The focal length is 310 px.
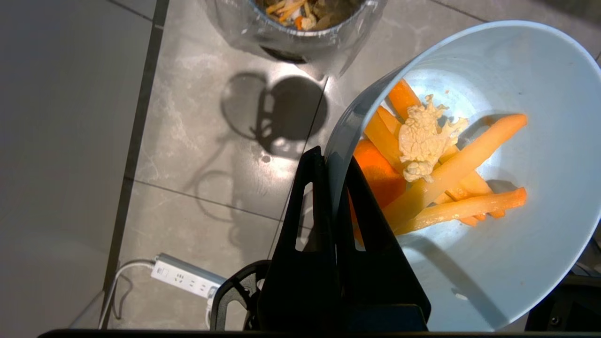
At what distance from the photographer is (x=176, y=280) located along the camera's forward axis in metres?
0.78

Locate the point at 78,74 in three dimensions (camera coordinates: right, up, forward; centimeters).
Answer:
(-28.8, 12.8, 39.0)

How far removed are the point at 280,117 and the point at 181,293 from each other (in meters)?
0.55

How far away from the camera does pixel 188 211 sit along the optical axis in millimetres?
759

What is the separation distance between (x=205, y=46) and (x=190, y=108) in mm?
138

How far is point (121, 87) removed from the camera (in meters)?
0.51

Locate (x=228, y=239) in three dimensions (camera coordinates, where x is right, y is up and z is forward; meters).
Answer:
(-0.187, -0.170, 0.788)

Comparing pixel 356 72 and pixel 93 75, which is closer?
pixel 93 75

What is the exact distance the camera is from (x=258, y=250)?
31.62 inches

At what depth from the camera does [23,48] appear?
0.30 metres

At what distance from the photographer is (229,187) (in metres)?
0.75

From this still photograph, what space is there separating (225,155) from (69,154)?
335 mm

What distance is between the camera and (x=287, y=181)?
2.452 feet

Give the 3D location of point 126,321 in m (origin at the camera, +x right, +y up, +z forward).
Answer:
(-0.486, -0.413, 0.841)

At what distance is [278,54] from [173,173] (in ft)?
1.21

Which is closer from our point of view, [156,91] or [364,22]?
[364,22]

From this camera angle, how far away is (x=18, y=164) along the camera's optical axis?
335mm

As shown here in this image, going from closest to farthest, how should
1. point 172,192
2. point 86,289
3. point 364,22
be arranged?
point 364,22, point 86,289, point 172,192

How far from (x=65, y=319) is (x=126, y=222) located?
9.77 inches

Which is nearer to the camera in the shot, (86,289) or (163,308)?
(86,289)

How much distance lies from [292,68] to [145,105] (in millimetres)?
337

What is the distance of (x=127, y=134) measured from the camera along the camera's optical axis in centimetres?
58.6

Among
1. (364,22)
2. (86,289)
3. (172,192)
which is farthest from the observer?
(172,192)
